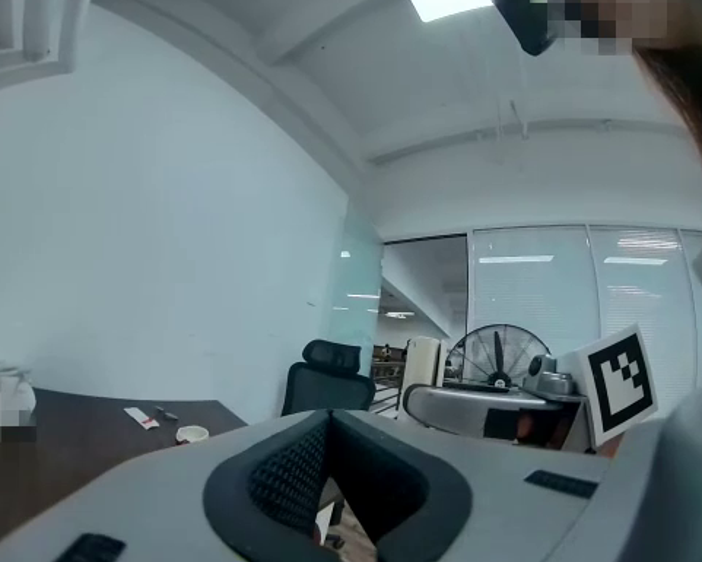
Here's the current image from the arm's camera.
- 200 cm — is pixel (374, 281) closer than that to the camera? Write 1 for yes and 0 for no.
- 0
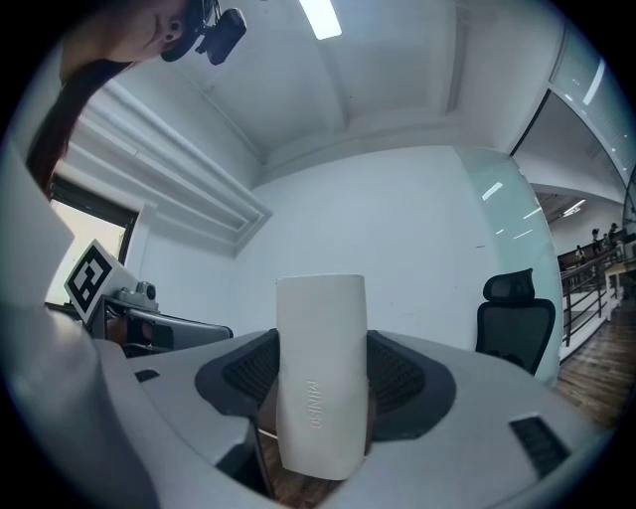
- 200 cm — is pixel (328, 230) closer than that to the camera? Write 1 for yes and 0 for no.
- 1
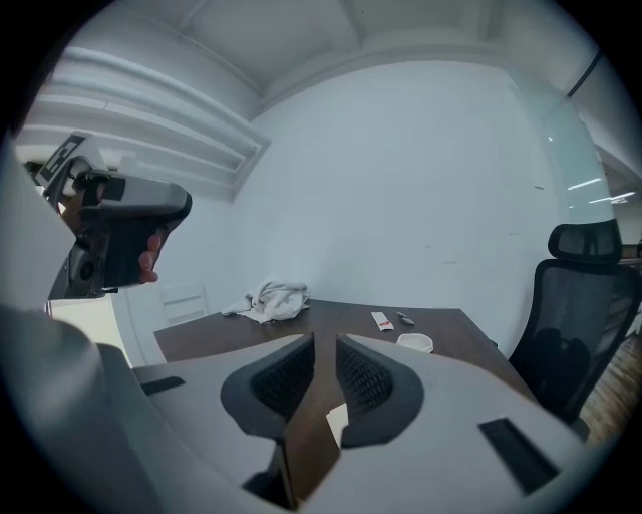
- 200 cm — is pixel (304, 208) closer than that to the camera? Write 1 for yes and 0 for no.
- 1
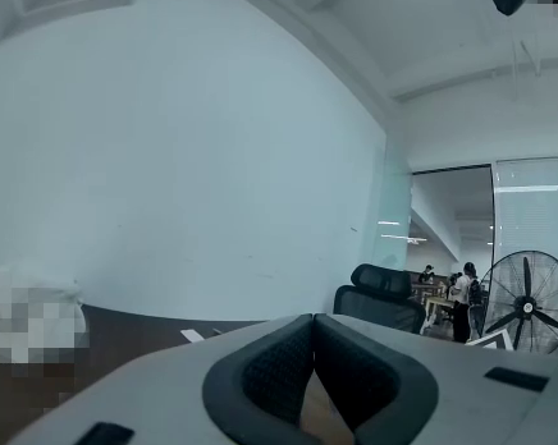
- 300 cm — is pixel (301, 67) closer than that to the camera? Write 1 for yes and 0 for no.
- 1
